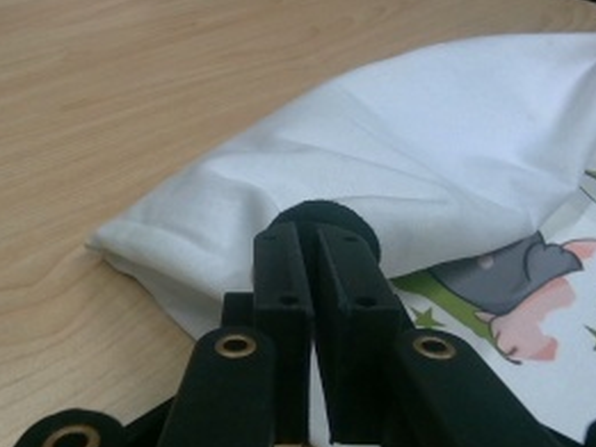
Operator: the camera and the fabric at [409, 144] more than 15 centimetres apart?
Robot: yes
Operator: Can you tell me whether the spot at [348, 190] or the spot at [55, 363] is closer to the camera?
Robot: the spot at [55, 363]
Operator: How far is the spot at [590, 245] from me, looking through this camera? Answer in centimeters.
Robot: 23.5 centimetres
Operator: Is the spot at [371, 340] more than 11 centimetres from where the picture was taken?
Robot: no
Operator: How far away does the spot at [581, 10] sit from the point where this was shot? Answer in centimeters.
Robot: 51.6 centimetres
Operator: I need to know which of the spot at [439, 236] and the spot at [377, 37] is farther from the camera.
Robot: the spot at [377, 37]
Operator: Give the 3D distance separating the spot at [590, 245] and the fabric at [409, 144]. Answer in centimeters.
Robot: 9.5 centimetres
